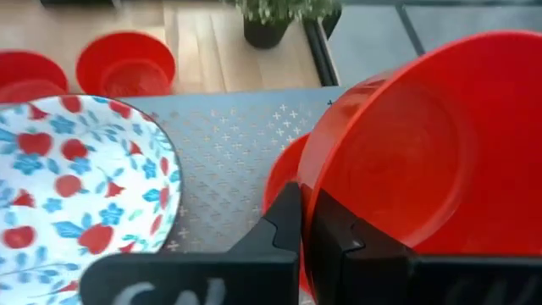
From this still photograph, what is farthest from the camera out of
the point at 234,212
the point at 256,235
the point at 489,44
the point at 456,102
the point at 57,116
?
the point at 234,212

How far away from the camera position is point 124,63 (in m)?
0.40

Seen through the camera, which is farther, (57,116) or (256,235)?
(57,116)

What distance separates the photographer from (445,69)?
0.382 feet

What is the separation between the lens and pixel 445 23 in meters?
1.99

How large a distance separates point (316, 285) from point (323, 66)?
1.387 feet

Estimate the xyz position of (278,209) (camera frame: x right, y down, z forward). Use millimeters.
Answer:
(2, 16, 79)

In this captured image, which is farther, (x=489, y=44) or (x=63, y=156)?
(x=63, y=156)

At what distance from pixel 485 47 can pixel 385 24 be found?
2059 millimetres

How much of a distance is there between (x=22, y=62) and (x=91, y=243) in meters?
0.31

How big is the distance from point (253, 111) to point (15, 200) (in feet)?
0.57

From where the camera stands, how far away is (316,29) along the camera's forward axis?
0.48 m

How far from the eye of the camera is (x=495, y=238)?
0.456ft

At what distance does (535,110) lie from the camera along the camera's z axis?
12.1 cm

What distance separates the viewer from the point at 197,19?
456 mm

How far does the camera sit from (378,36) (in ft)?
5.84

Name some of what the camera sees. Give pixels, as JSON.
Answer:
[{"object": "bowl", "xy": [284, 177]}]

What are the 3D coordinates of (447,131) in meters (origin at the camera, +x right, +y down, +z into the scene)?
(0.092, -0.011, 0.140)
